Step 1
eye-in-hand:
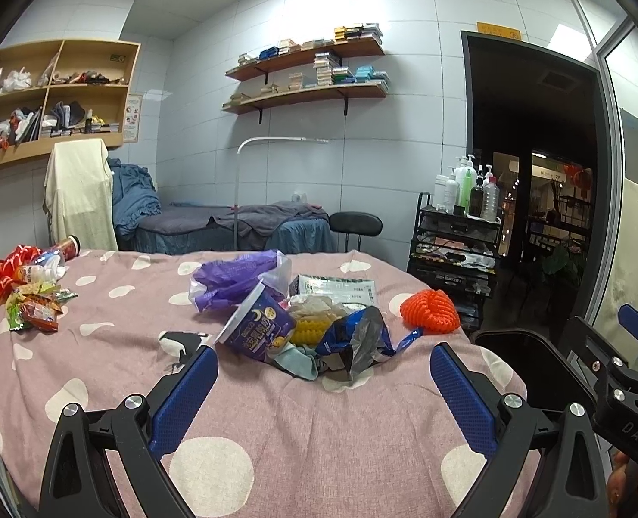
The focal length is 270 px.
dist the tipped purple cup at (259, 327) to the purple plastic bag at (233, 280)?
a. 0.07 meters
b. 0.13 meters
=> b
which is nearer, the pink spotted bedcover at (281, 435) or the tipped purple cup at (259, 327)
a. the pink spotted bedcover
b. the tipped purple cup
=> a
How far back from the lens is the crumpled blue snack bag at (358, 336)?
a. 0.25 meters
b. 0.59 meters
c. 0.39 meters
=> a
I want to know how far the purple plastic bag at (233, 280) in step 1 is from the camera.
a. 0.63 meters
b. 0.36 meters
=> b
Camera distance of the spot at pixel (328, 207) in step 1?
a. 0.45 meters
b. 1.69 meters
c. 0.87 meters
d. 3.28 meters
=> b
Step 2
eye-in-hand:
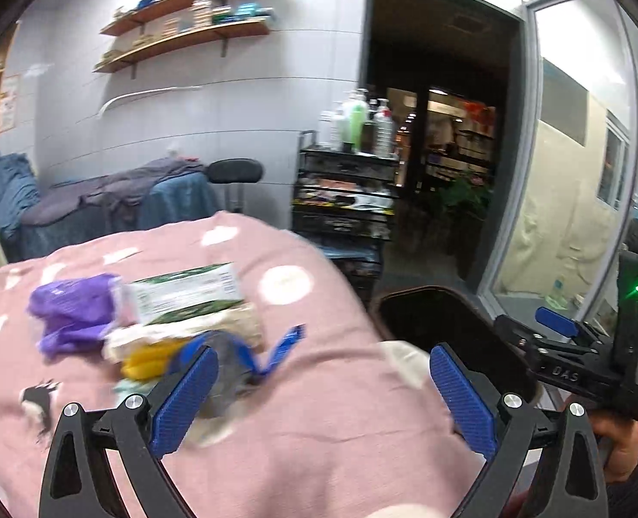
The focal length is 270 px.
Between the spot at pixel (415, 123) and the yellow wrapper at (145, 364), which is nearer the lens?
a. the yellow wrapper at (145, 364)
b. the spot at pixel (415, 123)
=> a
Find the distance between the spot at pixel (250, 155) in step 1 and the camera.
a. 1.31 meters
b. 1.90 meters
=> b
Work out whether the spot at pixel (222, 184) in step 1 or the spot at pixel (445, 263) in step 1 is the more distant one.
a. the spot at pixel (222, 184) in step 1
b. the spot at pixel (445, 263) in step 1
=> a
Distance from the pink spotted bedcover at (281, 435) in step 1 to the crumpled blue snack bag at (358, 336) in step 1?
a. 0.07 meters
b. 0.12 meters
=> b
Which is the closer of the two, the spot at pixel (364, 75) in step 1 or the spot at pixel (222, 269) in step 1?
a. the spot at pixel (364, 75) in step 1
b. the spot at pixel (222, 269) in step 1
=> b
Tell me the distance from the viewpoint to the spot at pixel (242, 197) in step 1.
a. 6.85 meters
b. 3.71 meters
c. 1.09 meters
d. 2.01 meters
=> d
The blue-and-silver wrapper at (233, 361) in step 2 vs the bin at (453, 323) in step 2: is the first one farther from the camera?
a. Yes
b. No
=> b
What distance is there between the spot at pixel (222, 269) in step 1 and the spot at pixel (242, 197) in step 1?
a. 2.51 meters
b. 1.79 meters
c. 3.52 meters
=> b
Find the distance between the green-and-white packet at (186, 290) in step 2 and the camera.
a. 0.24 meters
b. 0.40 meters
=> a
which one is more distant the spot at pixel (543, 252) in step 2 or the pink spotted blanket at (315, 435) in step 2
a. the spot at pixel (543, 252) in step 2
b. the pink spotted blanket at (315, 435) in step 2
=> a
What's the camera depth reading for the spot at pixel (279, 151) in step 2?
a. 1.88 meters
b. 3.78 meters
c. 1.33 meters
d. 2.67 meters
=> c
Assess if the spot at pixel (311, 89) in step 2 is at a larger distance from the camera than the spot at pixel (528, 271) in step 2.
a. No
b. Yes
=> a
